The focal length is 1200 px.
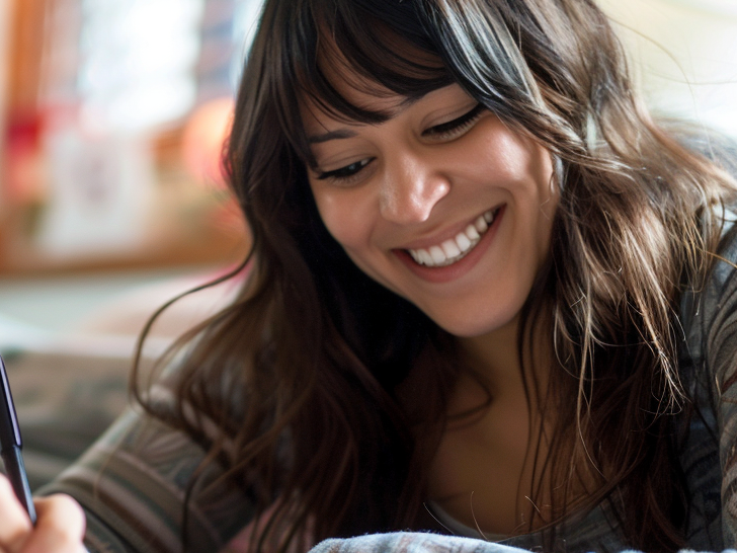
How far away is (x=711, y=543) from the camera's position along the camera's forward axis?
0.84 m

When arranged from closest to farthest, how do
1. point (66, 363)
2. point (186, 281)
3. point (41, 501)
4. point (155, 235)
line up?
point (41, 501), point (66, 363), point (186, 281), point (155, 235)

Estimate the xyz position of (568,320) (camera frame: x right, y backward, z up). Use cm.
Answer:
(15, -90, -3)

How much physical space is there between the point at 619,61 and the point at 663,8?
0.61 m

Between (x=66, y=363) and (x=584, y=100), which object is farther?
(x=66, y=363)

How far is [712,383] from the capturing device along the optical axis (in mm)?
824

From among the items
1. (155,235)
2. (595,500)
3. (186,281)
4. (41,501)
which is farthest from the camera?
(155,235)

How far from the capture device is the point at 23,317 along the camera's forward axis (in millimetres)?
2511

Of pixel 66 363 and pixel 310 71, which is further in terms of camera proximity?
pixel 66 363

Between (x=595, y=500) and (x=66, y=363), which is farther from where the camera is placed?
(x=66, y=363)

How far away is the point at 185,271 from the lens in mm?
2084

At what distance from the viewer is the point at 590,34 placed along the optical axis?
92cm

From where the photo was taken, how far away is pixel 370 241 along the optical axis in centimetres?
93

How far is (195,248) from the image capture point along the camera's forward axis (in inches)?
83.2

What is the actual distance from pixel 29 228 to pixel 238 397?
1.68m

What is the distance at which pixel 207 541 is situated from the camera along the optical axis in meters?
0.98

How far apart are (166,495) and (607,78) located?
1.54 feet

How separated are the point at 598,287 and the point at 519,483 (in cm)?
17

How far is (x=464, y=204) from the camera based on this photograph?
897 millimetres

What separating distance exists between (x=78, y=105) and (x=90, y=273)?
0.51 m

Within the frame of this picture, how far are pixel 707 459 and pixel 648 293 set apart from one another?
0.12 m

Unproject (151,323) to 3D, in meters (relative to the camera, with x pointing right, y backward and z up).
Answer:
(-0.18, -1.01, -0.04)

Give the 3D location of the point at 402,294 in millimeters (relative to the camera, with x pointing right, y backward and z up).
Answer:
(26, -967, -14)
